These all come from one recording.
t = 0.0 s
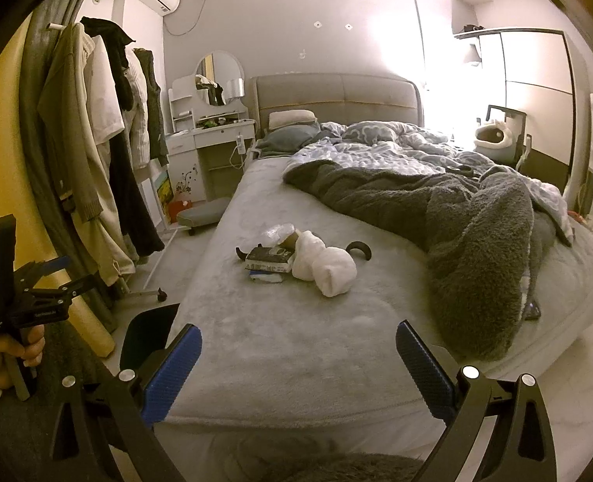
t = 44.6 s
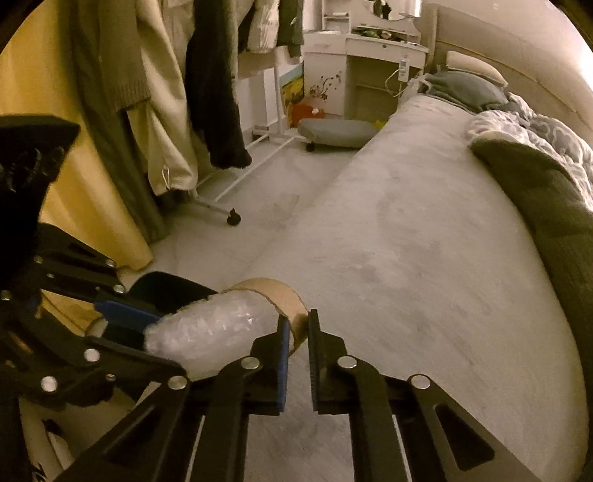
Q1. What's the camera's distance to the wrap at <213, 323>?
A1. 10.3 centimeters

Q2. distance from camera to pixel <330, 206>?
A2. 25.7 centimeters

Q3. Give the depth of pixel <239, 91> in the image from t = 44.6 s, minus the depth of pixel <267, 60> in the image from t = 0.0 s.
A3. -56.7 centimeters

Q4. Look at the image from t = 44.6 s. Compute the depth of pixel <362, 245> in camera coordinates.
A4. 20.4 centimeters

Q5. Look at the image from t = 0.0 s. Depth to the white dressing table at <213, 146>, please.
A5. 181.2 centimeters

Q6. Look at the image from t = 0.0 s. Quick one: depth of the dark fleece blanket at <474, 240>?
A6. 22.4 centimeters

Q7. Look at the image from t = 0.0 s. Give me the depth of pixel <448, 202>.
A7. 33.1 centimeters

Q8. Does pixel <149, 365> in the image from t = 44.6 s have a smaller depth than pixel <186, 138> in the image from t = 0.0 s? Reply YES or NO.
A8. YES

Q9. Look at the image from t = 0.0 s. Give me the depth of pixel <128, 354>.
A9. 41.1 centimeters

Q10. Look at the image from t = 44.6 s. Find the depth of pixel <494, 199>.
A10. 25.2 centimeters

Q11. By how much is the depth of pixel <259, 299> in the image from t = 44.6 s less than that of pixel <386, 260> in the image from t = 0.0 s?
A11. 28.8 centimeters

